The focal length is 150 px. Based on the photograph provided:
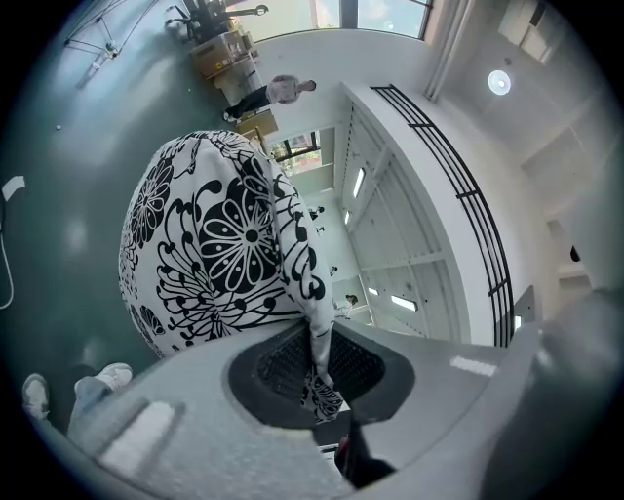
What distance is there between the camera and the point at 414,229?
7.354ft

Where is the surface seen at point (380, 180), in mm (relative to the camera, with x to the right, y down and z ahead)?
(1440, -1440, 2816)

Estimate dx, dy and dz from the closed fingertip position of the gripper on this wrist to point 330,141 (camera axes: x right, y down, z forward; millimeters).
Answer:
(492, -3195, 3661)

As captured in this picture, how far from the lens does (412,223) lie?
7.378ft

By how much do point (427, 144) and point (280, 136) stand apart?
319.1 centimetres

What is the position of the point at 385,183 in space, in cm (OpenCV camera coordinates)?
(147.7, -131.9, 268.6)

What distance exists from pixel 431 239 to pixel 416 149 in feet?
4.382

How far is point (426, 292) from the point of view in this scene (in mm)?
2341

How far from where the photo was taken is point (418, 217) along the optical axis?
2057mm

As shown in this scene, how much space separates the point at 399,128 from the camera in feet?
5.489

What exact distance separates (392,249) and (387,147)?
2.252 m

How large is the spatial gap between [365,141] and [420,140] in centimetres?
142.7

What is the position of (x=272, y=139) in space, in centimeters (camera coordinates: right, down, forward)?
(-100.8, -270.6, 311.6)

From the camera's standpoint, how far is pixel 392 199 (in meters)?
2.670

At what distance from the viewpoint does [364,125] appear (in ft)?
8.407

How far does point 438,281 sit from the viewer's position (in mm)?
1971

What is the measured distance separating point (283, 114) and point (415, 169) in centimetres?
292.1

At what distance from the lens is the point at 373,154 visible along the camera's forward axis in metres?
2.712

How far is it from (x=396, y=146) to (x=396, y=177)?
2.321 feet
